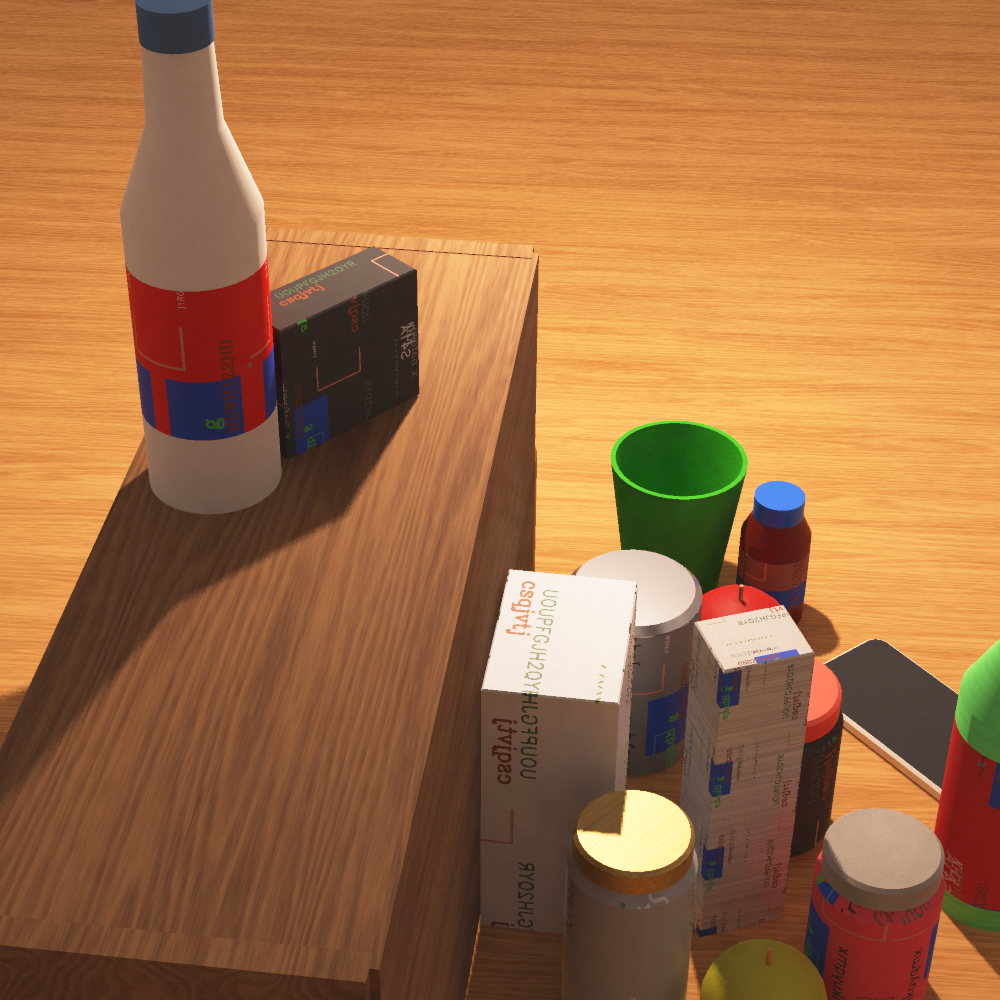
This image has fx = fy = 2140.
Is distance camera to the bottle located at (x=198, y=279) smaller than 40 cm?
No

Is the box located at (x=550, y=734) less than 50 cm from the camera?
No

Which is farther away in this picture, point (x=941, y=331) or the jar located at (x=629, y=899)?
Point (x=941, y=331)

